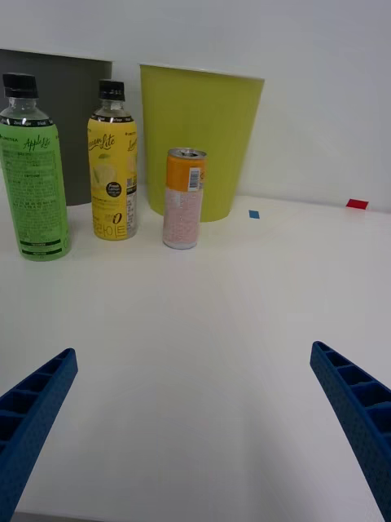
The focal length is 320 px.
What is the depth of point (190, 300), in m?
0.372
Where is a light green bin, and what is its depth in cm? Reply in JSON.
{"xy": [200, 139], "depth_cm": 47.7}
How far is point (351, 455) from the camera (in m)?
0.235
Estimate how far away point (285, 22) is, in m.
0.531
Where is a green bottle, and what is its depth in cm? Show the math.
Pixel: (33, 175)
Endpoints: (20, 73), (42, 260)
Size in pixels = √((42 - 20)² + (260 - 73)²) = 188 px
True size ≈ 20.7 cm
Distance from the camera = focal length · true size / size in pixels = 320 · 20.7 / 188 = 35.2 cm
